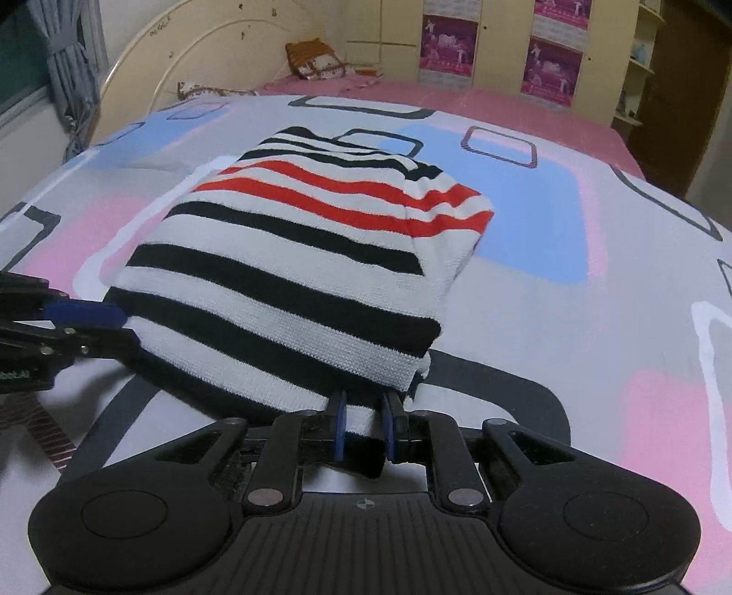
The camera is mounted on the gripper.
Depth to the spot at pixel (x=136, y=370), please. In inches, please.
6.7
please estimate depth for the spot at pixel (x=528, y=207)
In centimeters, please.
30.2
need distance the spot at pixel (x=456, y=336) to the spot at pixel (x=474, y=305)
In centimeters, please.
3.0
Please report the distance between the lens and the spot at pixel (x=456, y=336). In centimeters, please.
19.8
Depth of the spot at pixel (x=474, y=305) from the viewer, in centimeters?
21.4
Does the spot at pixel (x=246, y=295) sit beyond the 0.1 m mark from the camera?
yes
